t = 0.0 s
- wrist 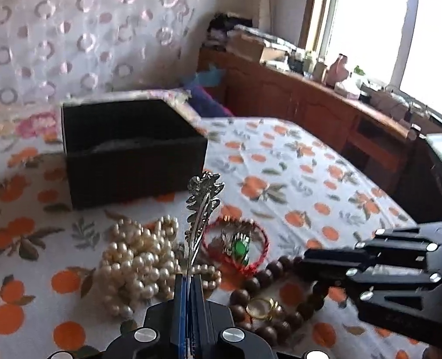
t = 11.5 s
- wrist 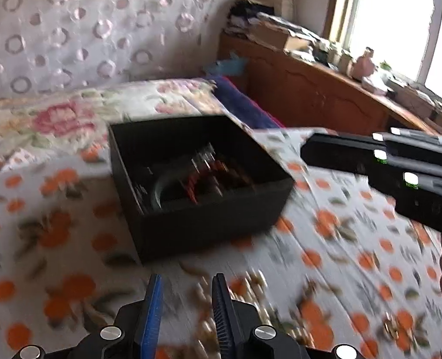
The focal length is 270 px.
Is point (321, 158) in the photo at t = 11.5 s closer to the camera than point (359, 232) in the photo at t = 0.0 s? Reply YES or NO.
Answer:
YES
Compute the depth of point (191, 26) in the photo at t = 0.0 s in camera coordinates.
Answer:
6.6 feet
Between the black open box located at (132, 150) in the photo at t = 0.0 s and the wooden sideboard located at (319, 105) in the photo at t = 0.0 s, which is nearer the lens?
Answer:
the black open box
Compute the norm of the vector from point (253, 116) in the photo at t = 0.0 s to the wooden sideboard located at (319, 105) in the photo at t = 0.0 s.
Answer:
1.8 feet
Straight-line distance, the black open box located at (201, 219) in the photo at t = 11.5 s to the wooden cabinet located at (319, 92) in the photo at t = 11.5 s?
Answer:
5.0 feet
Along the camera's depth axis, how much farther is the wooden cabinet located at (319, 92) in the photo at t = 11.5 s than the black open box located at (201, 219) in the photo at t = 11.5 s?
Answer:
4.2 feet
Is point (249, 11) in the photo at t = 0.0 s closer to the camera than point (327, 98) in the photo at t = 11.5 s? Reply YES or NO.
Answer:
NO
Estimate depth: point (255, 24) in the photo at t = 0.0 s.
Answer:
6.5 feet
